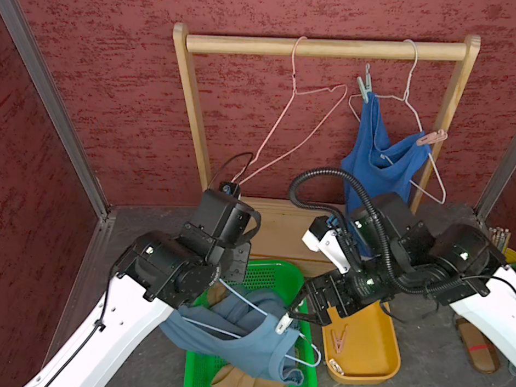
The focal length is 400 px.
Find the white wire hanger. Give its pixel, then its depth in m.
(442, 201), 0.744 m
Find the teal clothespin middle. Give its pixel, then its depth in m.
(366, 90), 0.866 m
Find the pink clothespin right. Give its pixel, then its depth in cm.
(434, 137), 72.7 cm
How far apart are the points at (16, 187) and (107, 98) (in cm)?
30.7
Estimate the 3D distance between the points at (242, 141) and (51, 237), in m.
0.544
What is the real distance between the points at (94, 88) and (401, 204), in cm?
83.6
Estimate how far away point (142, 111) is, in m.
1.007
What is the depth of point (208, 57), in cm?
89.8
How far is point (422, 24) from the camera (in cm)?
84.2
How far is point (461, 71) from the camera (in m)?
0.716
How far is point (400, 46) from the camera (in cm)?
70.9
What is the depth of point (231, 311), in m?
0.922
